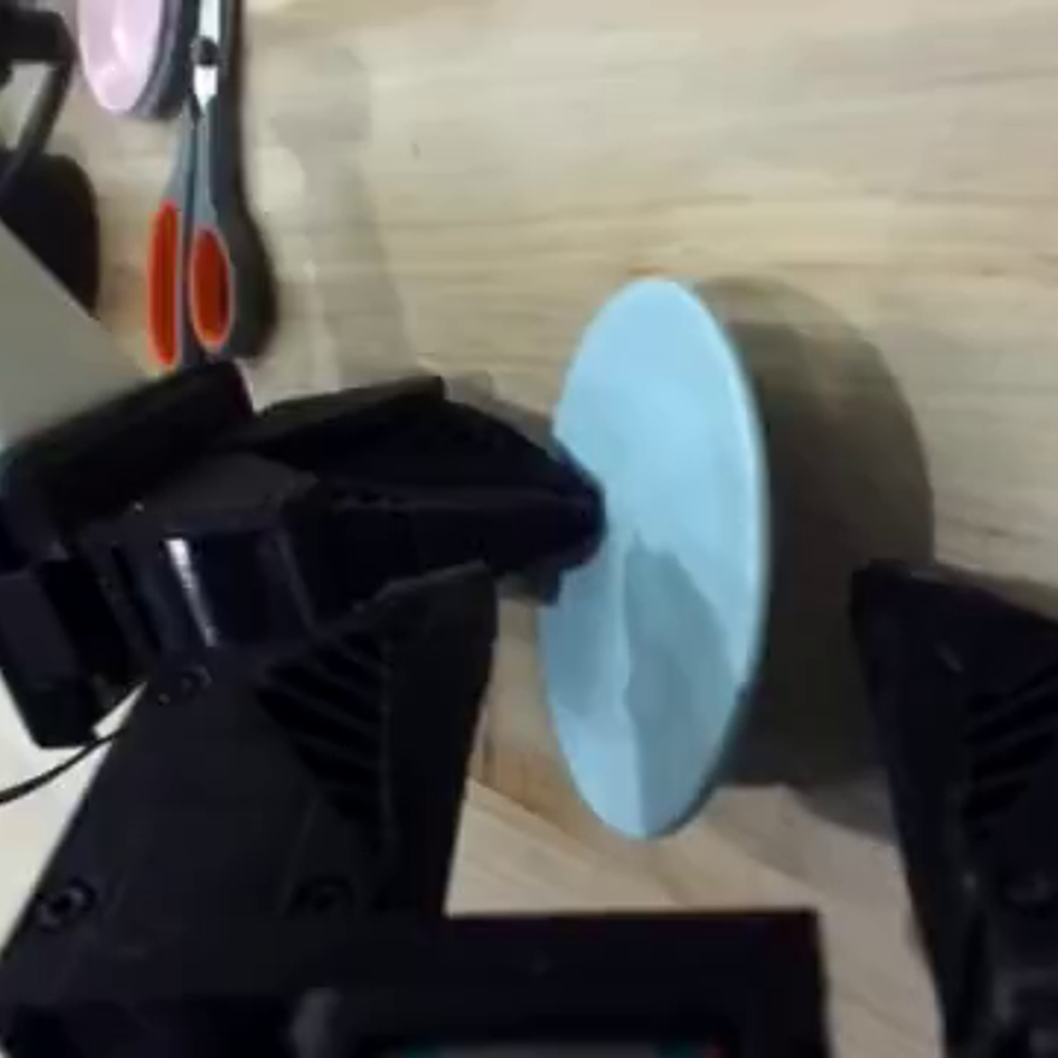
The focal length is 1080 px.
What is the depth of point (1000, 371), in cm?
19.3
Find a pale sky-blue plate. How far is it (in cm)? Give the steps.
Position in the image: (656, 615)
Edges: (640, 836), (675, 282)
Size in the image = sqrt((675 - 640)^2 + (836 - 282)^2) = 555 px
True size ≈ 10.9 cm
Distance from the camera = focal length * true size / size in the image = 1080 * 10.9 / 555 = 21.2 cm
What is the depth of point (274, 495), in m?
0.220
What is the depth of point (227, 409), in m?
0.280
